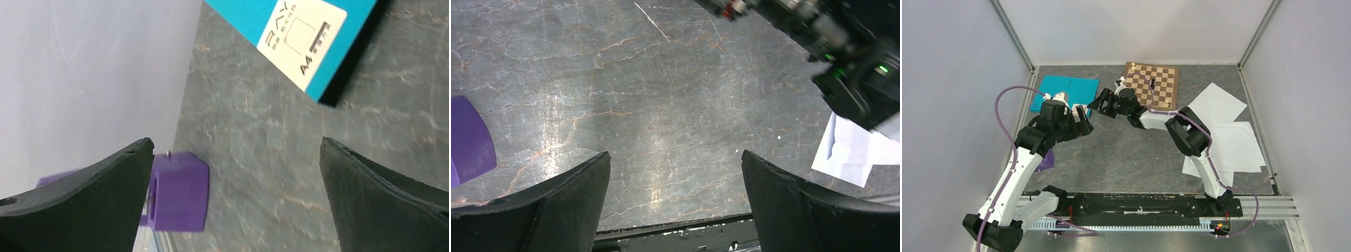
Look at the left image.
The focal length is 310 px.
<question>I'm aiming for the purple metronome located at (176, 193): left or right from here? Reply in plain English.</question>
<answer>Confirmed: left.</answer>
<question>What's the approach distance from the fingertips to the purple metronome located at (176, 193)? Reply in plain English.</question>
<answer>Roughly 8 cm ahead of the tips.</answer>
